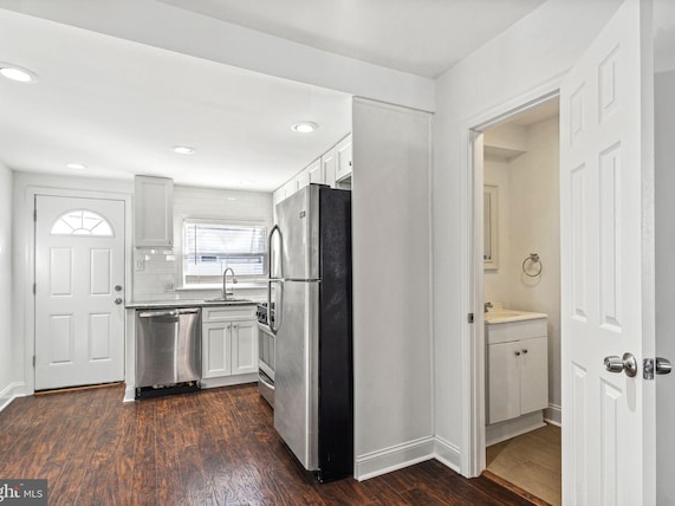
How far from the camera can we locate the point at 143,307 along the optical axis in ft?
12.7

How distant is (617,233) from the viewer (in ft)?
4.12

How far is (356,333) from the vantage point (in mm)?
2324

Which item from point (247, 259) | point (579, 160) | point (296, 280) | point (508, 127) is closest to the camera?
point (579, 160)

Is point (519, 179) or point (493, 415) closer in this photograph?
point (493, 415)

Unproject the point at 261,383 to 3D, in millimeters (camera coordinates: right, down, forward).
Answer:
(-746, 1295, 3711)

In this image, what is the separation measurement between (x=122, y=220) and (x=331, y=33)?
3.62m

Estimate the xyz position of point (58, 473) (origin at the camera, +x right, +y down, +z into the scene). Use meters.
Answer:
(-1.75, 1.38, 2.37)

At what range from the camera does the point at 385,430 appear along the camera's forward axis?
238 centimetres

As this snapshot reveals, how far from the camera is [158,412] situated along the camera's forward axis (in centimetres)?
346

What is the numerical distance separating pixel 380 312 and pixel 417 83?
5.23ft

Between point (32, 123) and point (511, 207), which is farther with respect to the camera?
point (511, 207)

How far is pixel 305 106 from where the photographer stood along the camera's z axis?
2522mm

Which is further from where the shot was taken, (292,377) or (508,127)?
(508,127)

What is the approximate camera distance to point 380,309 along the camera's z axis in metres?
2.40

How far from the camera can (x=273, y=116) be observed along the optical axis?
2695 millimetres

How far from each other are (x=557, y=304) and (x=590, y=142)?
6.62 feet

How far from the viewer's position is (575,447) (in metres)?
1.54

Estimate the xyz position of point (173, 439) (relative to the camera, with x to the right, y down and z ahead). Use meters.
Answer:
(-1.25, 1.42, 2.86)

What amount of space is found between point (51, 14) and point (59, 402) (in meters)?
3.61

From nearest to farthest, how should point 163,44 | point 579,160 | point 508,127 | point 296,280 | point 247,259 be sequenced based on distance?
point 579,160
point 163,44
point 296,280
point 508,127
point 247,259

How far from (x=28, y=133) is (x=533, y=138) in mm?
4192

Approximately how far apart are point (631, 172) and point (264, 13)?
179cm
